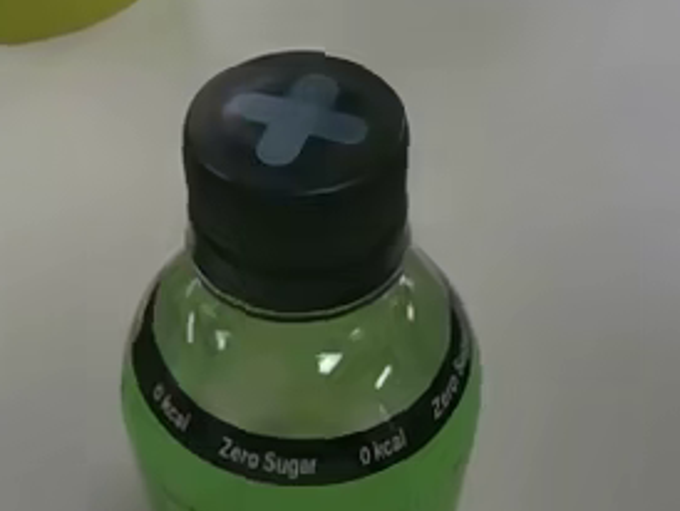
the black cap z distance from camera ... 4.7in.
the black cap grasp width ... 1.1in.
